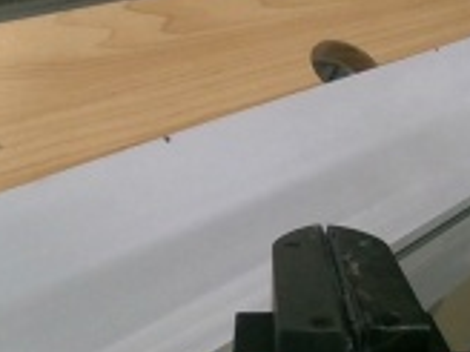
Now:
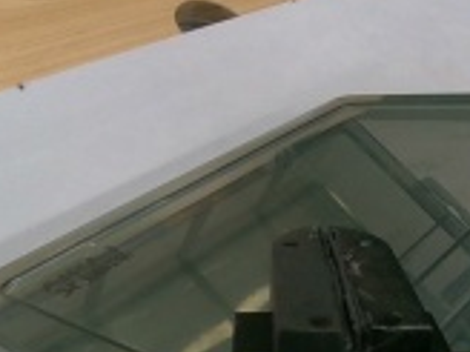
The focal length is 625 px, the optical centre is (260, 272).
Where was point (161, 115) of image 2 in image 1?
[308, 178]
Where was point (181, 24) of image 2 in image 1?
[316, 66]
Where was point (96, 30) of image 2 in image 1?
[232, 70]
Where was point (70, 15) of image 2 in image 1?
[206, 53]
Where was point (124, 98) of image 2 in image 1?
[270, 156]
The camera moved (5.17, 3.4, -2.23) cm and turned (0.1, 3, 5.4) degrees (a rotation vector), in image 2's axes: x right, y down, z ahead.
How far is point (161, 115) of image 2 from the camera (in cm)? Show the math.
Match in image 1: (308, 178)
Lens distortion: small
Corrected for the turn = (308, 178) rotated by (-0.1, -3, -5.4) degrees = (266, 177)
Parallax in x = 266 - 161 = 105 px
Pixels from centre = 266 - 260 = 6 px
Depth = (focal length * move right - pixels from centre * move ahead) / parallax = (625 * 5.17 - 6 * (-2.23)) / 105 = (3231.25 - (-13.38)) / 105 = 3244.63 / 105 = 30.9 cm
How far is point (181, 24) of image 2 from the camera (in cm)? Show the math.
Match in image 1: (316, 66)
Lens distortion: small
Corrected for the turn = (316, 66) rotated by (-0.1, -3, -5.4) degrees = (264, 65)
Parallax in x = 264 - 181 = 83 px
Pixels from centre = 264 - 260 = 4 px
Depth = (focal length * move right - pixels from centre * move ahead) / parallax = (625 * 5.17 - 4 * (-2.23)) / 83 = (3231.25 - (-8.92)) / 83 = 3240.17 / 83 = 39.0 cm
